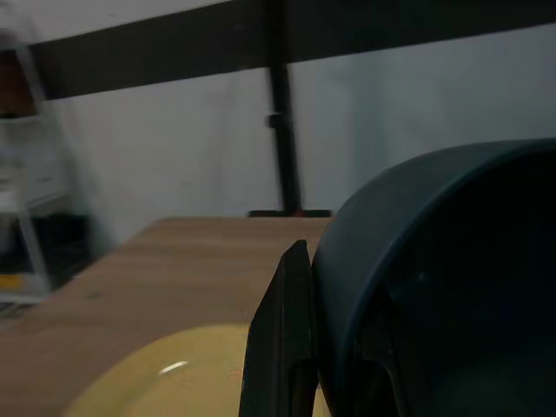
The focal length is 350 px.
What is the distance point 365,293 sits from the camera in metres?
0.065

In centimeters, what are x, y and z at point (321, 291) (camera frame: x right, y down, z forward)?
(1.0, 2.0, 7.8)

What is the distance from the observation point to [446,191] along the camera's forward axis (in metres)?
0.064

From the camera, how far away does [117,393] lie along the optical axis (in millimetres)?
293

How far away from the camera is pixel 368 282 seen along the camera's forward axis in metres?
0.065

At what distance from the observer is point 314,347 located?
0.064 metres

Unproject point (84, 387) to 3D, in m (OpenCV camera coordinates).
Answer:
(-0.178, 0.169, 0.321)

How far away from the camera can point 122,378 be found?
30.6 centimetres

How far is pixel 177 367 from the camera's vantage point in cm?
31.9

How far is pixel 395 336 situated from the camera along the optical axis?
66 millimetres

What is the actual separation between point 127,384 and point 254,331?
291 millimetres

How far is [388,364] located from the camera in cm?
6.1

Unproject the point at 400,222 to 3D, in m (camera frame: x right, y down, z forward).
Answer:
(0.023, 0.004, 0.067)

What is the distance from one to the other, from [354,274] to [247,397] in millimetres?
30

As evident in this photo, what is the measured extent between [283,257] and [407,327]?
0.033 meters
